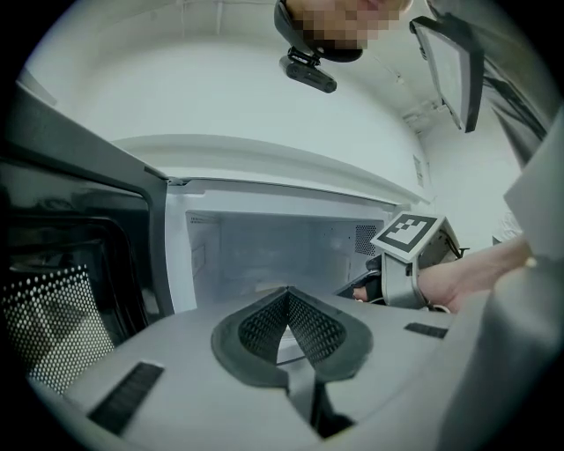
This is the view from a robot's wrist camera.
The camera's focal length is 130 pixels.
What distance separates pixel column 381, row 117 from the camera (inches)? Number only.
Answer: 47.8
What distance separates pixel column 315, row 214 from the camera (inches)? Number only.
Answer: 5.8
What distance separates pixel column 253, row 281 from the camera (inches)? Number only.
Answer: 13.4
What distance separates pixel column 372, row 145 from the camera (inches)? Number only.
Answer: 42.9
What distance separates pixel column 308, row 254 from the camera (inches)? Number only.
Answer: 16.7
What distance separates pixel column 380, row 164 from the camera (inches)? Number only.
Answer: 44.0
